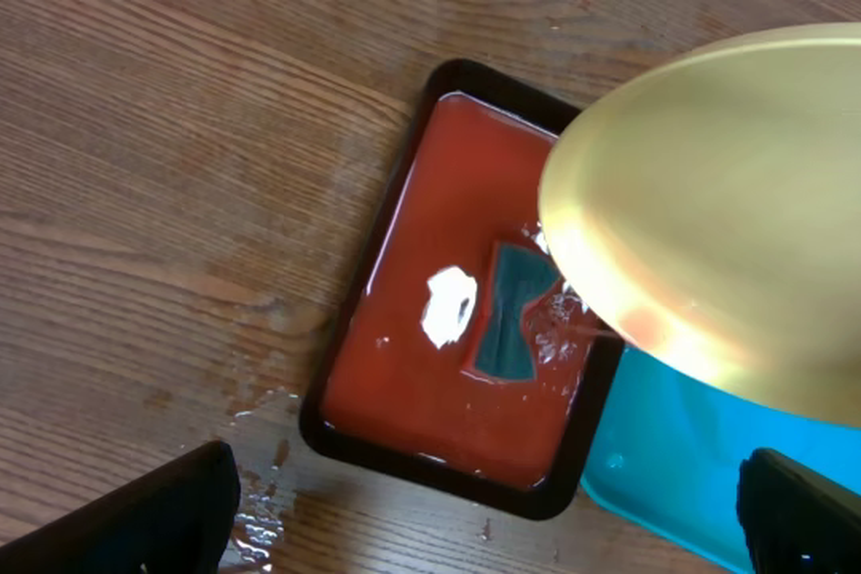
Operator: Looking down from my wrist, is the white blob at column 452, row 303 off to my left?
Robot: yes
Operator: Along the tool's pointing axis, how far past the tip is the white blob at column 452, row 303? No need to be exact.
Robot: Close to 25 cm.
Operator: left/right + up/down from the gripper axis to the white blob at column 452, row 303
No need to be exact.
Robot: Move the gripper 3 cm to the left and 10 cm down.
